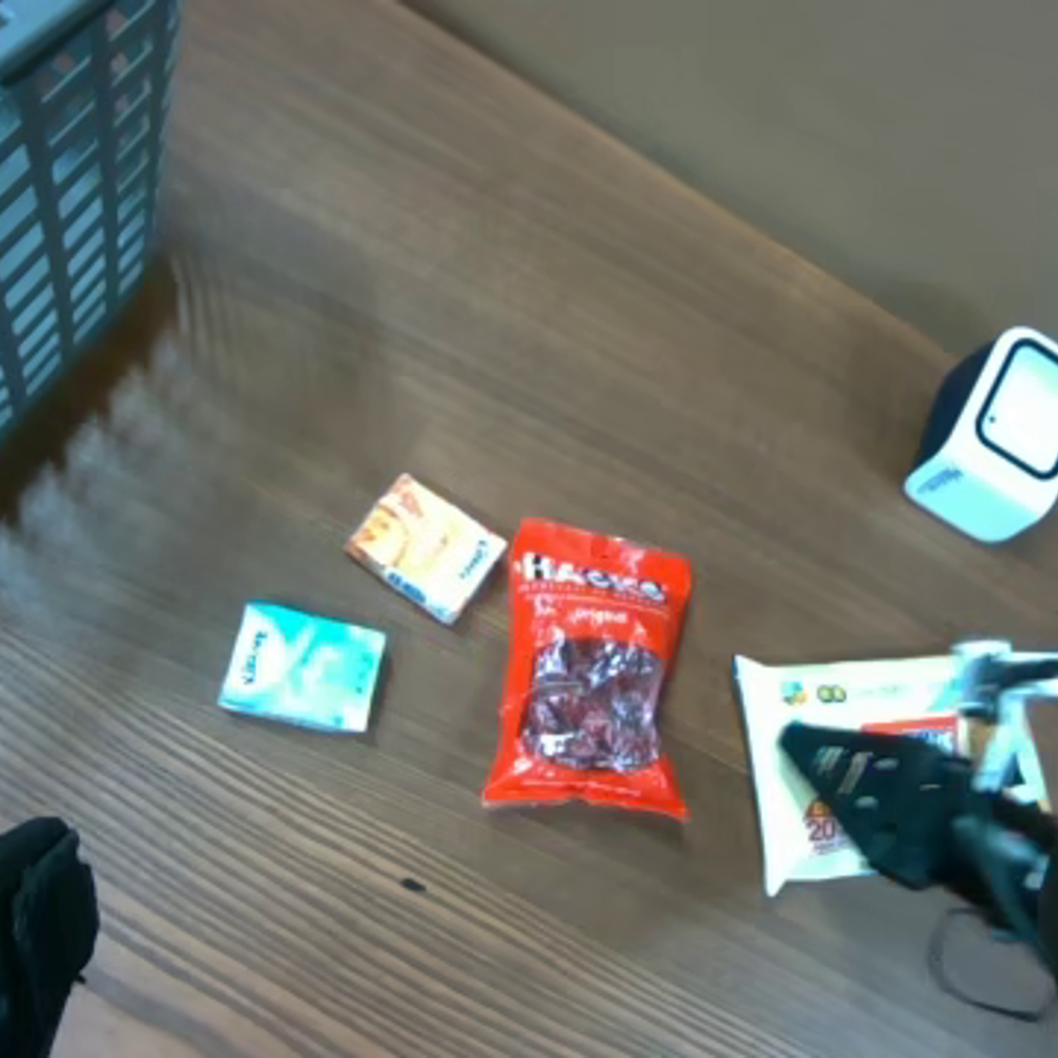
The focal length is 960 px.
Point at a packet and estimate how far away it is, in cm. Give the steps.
Location: (598, 589)
Edges: (585, 800), (601, 536)
Apparent span = √((601 - 585)² + (800 - 536)²) = 264 px
Physical span ≈ 15.4 cm
Depth = focal length × physical span / apparent span = 960 × 15.4 / 264 = 56.0 cm
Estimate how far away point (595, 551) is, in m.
0.564
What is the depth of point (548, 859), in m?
0.519
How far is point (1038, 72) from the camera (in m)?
0.554
